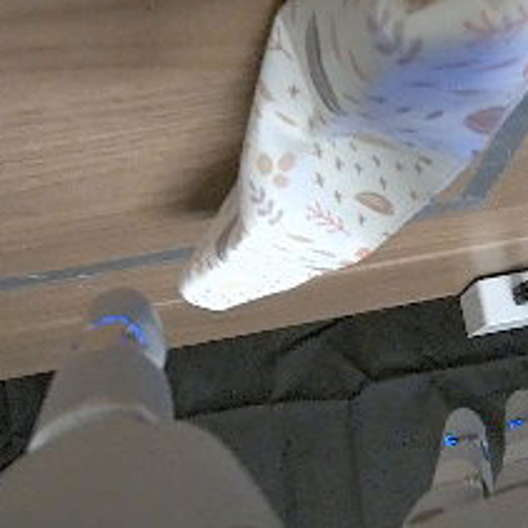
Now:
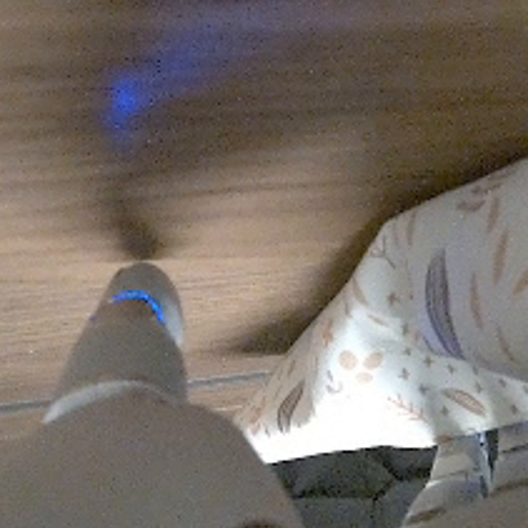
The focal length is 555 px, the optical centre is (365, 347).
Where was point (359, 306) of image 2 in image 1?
[266, 104]
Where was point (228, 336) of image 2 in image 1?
[168, 186]
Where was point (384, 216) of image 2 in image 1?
[275, 5]
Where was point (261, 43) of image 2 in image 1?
out of view
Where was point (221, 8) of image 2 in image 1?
out of view
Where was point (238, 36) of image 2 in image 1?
out of view
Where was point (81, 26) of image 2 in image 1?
out of view
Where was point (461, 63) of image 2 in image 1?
out of view
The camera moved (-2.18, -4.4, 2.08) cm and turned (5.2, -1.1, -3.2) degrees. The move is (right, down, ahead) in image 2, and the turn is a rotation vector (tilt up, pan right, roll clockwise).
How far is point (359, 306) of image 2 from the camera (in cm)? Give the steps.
Same point in image 1: (266, 104)
Lens distortion: small, but non-square pixels can throw off triangulation
Depth by eye ≈ 15.6 cm
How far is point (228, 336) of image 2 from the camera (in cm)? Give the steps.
Same point in image 1: (168, 186)
Lens distortion: small, but non-square pixels can throw off triangulation
Depth by eye ≈ 23.3 cm
